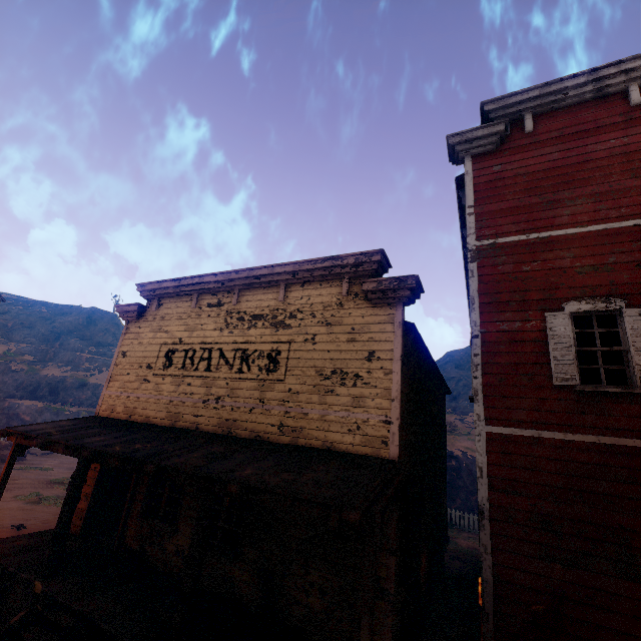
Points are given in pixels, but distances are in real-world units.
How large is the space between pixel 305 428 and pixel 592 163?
332 inches

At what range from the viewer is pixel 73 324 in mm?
54969

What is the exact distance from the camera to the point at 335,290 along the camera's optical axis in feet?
27.4

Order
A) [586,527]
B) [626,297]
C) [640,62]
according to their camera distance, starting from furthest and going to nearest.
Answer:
1. [640,62]
2. [626,297]
3. [586,527]

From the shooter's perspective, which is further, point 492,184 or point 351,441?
point 492,184

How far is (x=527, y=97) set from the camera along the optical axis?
766 centimetres

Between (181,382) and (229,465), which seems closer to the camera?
(229,465)

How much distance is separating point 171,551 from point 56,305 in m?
67.8

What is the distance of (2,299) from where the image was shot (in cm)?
2403

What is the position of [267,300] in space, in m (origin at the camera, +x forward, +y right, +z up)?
(9.20, -1.51, 0.56)

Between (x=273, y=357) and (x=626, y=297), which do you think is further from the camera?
(x=273, y=357)

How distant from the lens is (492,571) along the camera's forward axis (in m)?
5.25

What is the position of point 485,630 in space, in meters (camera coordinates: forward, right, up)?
(5.03, 2.59, -4.87)

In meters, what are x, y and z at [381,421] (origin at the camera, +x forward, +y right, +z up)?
(6.71, 1.27, -2.11)

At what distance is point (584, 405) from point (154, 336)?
37.7 ft

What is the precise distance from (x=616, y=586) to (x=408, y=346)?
488cm

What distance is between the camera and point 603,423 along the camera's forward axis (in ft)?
17.4

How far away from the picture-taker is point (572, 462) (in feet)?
17.4

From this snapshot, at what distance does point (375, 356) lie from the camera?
23.8ft

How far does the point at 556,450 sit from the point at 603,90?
784cm

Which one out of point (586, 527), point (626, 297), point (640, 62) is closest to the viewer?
point (586, 527)

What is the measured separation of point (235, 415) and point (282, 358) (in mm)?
1922

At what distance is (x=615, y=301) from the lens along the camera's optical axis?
18.9ft
